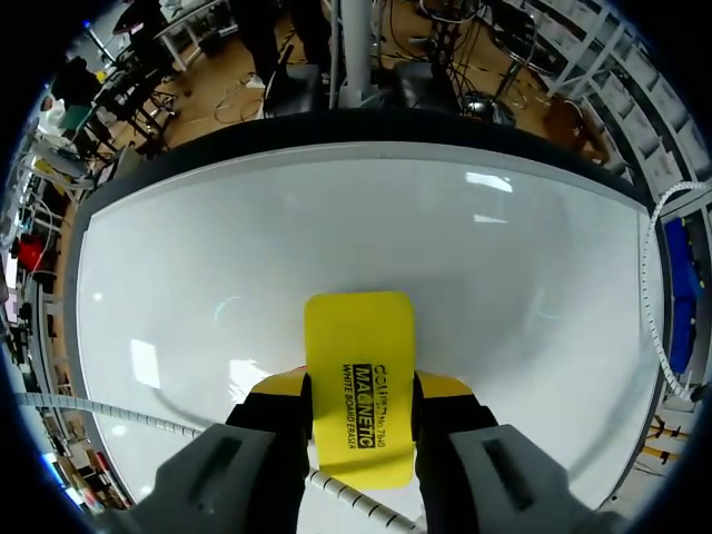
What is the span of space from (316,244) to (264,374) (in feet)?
0.278

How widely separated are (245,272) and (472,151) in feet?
0.585

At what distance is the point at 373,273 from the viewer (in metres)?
0.131

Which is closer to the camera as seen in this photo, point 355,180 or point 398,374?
point 398,374

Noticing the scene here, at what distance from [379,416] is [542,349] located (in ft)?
0.403

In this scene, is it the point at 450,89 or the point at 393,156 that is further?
the point at 450,89

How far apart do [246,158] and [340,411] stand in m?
0.174

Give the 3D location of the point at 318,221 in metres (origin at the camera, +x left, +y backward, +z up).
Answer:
(0.026, -0.137, 0.030)

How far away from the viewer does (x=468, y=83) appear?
100.4cm

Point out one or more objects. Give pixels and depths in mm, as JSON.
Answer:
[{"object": "yellow whiteboard eraser", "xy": [358, 346], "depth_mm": 92}]

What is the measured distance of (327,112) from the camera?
154mm

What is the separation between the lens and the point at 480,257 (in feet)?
0.433

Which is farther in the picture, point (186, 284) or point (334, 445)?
point (186, 284)

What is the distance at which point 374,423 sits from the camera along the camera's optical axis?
8.6 cm

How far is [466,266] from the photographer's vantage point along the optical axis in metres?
0.131

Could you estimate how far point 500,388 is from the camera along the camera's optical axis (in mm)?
118

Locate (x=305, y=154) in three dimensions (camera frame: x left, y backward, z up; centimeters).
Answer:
(3.9, -14.4, 8.2)

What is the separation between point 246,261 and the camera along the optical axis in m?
0.134
